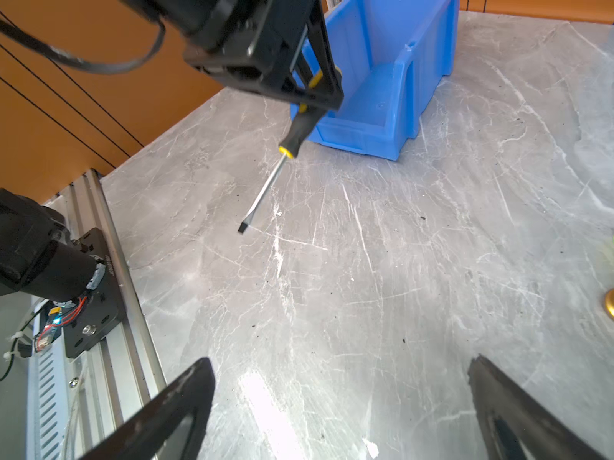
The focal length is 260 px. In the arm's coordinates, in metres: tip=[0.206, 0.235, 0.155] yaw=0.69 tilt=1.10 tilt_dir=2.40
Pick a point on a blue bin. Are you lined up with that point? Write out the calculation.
Blue bin: pixel (383, 79)
Spot straight below the gripper: (385, 395)
Offset right in the image ≈ 0.043 m
Offset up in the image ≈ 0.422 m
Image right, in the arm's axes = (cos(yaw), sin(yaw)) = (cos(0.69), sin(0.69)) = (0.771, 0.637)
Image up, in the arm's axes = (-sin(yaw), cos(yaw)) = (-0.637, 0.771)
Move = offset right × image right + offset up × image up = 0.043 × (0.771, 0.637) + 0.422 × (-0.637, 0.771) = (-0.236, 0.353) m
Target = tip + move = (0.206, 0.235) + (-0.236, 0.353) = (-0.030, 0.588) m
Length of the move = √((-0.236)² + 0.353²) = 0.425 m
Lined up (within 0.02 m)? 0.425 ≥ 0.02, so no
